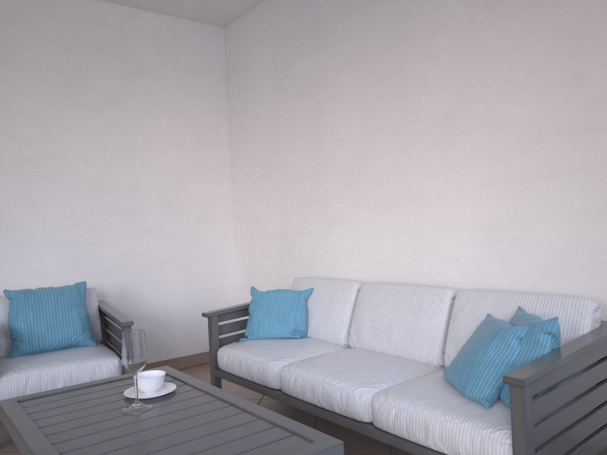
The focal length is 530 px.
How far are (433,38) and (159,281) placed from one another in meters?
2.71

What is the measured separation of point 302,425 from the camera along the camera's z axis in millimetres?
1670

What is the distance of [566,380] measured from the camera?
186 centimetres

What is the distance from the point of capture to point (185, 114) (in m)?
4.38

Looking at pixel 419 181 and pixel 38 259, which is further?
pixel 38 259

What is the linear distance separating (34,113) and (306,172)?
195 centimetres

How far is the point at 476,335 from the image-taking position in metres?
2.20

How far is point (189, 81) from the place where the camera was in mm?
4414

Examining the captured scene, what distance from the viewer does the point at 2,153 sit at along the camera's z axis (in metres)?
3.55

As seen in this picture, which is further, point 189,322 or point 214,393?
point 189,322

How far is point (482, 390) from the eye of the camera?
6.39 ft

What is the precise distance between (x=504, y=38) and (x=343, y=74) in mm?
1155

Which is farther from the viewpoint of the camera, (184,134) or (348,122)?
(184,134)

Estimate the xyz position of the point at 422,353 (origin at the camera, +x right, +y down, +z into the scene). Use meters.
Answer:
(0.59, 0.63, 2.61)

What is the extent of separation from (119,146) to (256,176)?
1.08 m

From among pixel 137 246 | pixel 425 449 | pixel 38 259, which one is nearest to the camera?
pixel 425 449

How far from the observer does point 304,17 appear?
3739 millimetres

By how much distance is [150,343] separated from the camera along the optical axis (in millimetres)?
4135

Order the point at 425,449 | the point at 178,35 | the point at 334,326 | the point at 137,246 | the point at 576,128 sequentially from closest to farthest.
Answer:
the point at 425,449 → the point at 576,128 → the point at 334,326 → the point at 137,246 → the point at 178,35

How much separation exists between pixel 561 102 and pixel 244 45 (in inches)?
110

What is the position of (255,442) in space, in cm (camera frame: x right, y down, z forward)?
(-14, 64, 157)

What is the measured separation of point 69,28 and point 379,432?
11.5 feet

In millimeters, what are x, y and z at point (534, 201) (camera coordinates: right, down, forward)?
(1078, -123, 2455)
